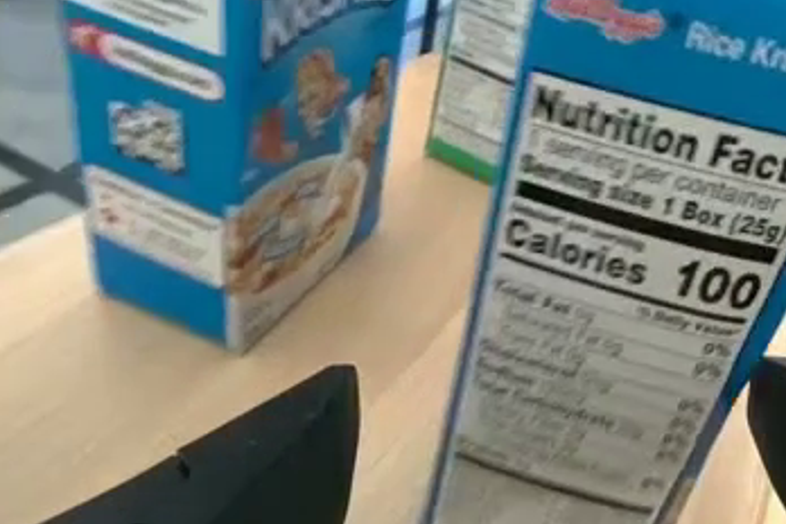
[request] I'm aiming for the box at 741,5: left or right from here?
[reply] right
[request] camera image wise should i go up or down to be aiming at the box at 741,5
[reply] up
